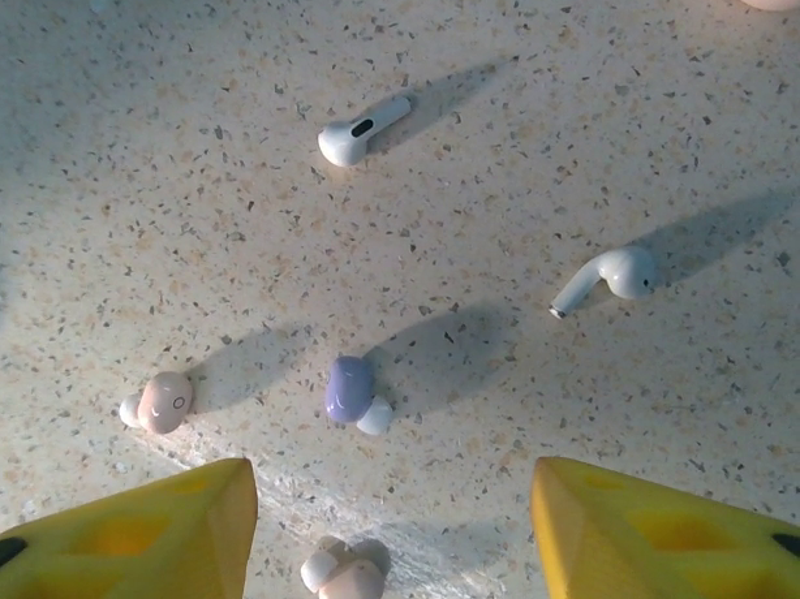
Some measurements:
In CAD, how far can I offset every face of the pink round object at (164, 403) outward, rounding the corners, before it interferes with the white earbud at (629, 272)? 12.2 cm.
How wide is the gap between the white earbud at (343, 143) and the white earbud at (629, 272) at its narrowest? 7.5 cm.
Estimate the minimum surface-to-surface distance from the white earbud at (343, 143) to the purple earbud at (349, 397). 6.2 cm.
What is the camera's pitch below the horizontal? 83 degrees.
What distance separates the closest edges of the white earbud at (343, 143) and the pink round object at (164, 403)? 8.8 cm.
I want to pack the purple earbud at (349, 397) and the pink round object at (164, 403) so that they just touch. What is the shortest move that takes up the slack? 5.0 cm.
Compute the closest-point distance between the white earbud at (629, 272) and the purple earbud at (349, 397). 5.9 cm.
